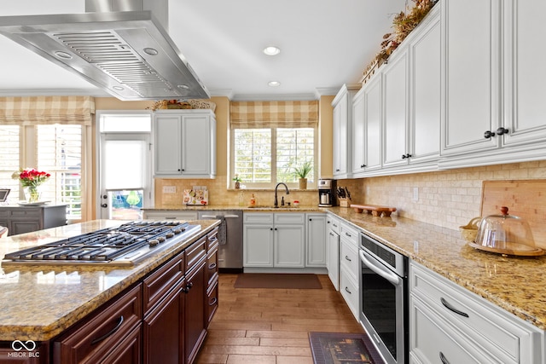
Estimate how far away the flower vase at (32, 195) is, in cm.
391.8
